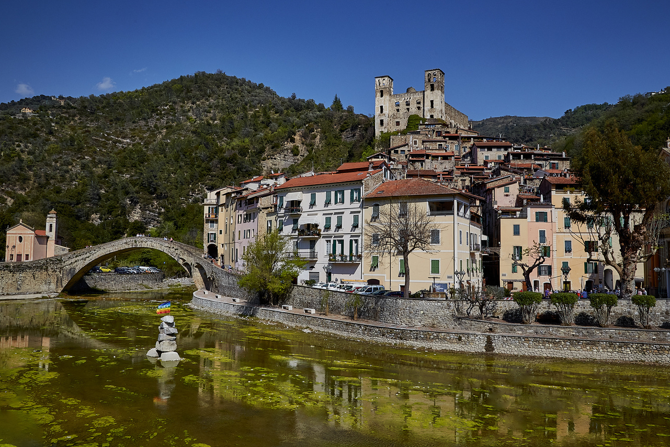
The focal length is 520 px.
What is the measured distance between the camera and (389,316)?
30361 millimetres

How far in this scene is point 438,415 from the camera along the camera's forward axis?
56.4 ft

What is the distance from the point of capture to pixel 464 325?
2787cm

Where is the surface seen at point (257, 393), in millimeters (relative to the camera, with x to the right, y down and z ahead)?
(-2878, 6356, 19640)

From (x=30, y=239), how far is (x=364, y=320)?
5081 centimetres

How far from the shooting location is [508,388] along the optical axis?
2067 centimetres

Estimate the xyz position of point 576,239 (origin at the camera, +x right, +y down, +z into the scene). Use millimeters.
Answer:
(19043, 1261, 39878)

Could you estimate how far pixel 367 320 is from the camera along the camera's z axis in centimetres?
3152

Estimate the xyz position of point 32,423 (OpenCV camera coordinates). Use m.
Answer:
(-8.89, 5.87, 15.76)

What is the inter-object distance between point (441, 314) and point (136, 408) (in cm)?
1687

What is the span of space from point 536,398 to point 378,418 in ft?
21.7

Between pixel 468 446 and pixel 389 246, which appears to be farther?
pixel 389 246

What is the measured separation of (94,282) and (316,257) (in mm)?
32906

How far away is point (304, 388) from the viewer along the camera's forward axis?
20.5 metres

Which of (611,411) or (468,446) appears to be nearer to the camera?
(468,446)

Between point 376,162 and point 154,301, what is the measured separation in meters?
26.8

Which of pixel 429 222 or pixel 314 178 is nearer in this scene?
pixel 429 222

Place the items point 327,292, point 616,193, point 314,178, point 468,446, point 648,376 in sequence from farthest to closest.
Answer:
1. point 314,178
2. point 327,292
3. point 616,193
4. point 648,376
5. point 468,446

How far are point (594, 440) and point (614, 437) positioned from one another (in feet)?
2.48

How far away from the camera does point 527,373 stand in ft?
74.8

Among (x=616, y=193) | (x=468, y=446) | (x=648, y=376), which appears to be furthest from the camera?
(x=616, y=193)

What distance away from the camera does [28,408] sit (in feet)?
56.4

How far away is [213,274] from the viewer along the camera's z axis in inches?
2079
